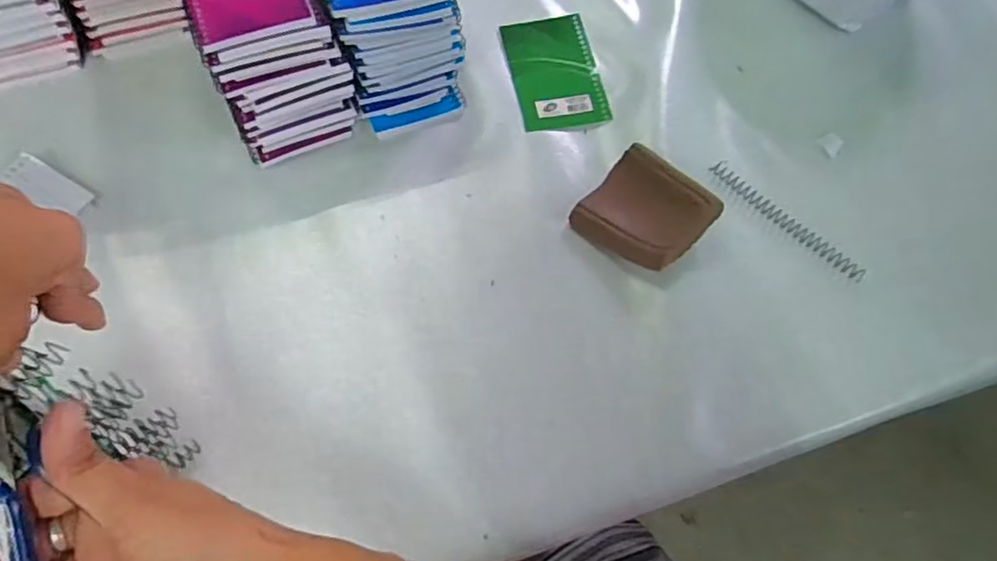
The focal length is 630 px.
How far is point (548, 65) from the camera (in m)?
0.568
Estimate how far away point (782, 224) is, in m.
0.494
